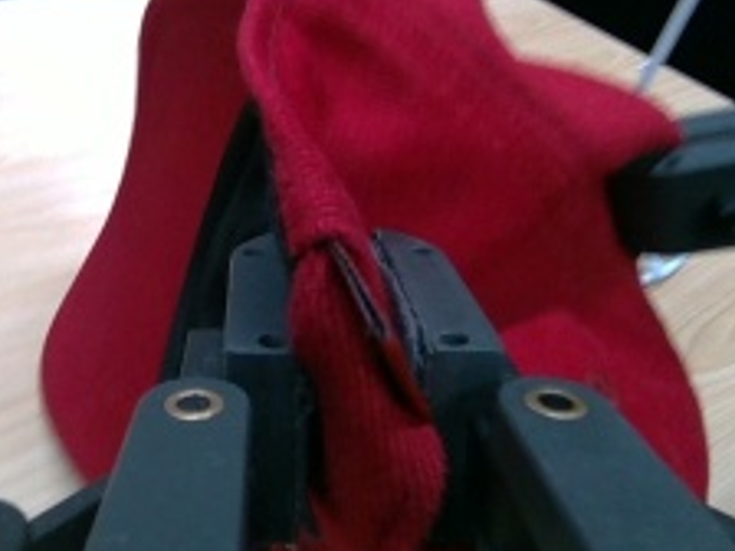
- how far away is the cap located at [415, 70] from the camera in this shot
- 12.5 centimeters
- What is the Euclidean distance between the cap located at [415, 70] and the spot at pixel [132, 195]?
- 11.0 centimeters
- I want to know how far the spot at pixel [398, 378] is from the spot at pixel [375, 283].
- 1.2 centimeters
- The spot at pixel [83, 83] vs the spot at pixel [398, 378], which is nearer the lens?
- the spot at pixel [398, 378]
